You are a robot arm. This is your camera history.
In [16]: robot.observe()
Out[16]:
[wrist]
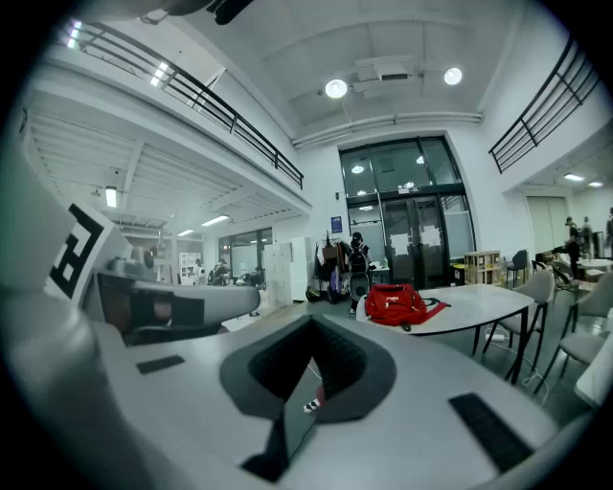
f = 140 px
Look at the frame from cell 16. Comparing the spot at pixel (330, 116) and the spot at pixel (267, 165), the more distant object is the spot at pixel (330, 116).
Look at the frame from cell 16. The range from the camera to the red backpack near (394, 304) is 0.74 metres.
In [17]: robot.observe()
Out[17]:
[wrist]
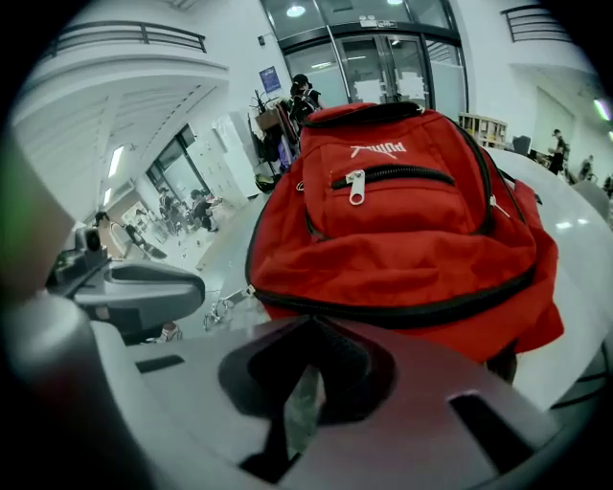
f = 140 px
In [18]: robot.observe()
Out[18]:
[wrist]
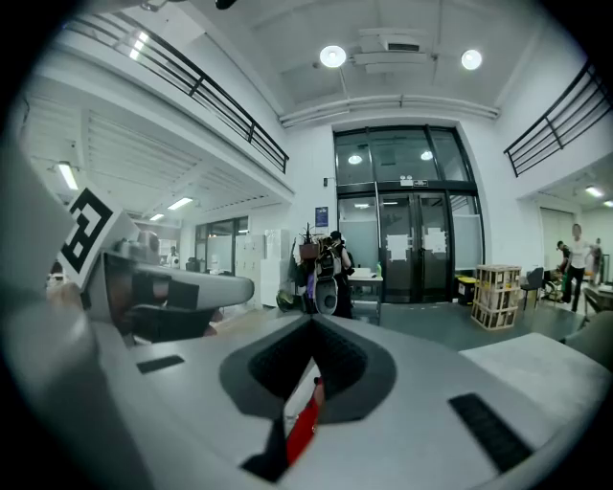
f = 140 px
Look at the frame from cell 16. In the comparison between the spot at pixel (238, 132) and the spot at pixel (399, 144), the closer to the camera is the spot at pixel (238, 132).
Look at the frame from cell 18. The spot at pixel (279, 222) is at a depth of 3.30 metres.
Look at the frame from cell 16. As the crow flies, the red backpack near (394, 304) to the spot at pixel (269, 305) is 3.54 metres.
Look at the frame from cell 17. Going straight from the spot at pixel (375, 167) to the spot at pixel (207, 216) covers 3.37 metres.
